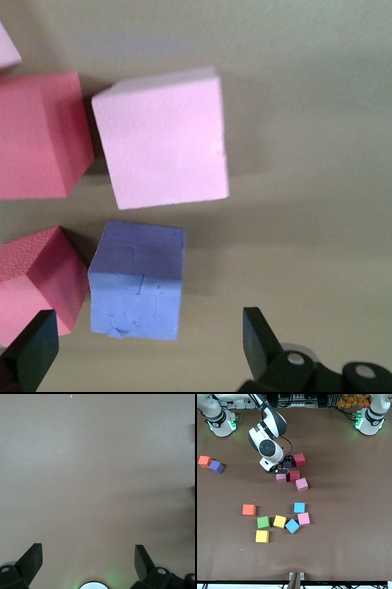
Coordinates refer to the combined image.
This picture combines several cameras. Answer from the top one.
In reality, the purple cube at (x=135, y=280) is 6.0 cm wide.
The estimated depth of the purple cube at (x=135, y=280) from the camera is 20.0 cm.
